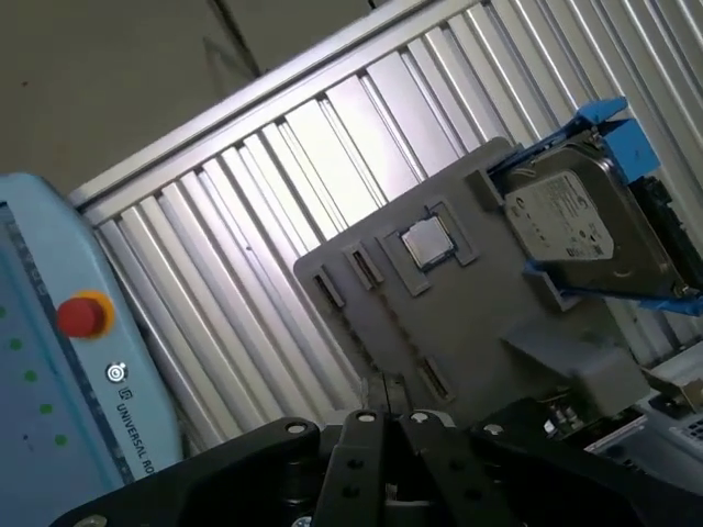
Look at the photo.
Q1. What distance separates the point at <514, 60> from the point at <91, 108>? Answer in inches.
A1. 46.0 inches.

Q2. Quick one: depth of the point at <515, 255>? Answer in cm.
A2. 35.8 centimeters.

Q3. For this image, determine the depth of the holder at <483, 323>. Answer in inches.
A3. 14.2 inches.

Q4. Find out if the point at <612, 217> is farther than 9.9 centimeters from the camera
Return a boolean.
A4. True

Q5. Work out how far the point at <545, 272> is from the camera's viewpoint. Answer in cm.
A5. 32.4 centimeters.

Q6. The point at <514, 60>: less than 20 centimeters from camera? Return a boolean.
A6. False

